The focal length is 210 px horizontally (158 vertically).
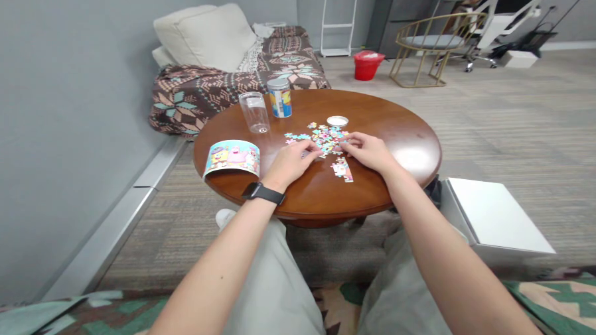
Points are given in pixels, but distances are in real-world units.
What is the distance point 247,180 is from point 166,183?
0.989m

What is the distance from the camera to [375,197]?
36.2 centimetres

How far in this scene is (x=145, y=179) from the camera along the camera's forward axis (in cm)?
109.6

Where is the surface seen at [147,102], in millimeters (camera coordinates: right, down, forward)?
(-859, -493, 1140)

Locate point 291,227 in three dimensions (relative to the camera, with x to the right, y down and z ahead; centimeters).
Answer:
(-2.7, 33.8, 91.8)

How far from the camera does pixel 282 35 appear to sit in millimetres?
2246

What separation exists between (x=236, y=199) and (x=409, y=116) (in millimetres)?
521

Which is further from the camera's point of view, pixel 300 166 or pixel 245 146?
pixel 245 146

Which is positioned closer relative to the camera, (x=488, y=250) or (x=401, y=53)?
(x=488, y=250)

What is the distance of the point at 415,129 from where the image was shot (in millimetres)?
508

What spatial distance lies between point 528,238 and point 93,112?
5.831ft

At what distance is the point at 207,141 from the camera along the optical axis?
1.673 feet

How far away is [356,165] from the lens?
415mm

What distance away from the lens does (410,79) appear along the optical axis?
6.491 feet

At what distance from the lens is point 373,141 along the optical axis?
0.386m

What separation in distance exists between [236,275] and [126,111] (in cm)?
119.4

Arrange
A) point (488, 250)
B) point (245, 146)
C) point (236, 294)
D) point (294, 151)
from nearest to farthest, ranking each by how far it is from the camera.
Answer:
point (236, 294)
point (294, 151)
point (245, 146)
point (488, 250)

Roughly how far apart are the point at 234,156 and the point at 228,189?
82 millimetres

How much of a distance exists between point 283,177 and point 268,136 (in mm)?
260

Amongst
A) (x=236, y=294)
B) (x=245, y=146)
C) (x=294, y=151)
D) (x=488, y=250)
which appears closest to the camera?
(x=236, y=294)

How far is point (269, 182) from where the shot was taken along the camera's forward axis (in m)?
0.346

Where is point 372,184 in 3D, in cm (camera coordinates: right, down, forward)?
(13.6, 4.1, 37.9)
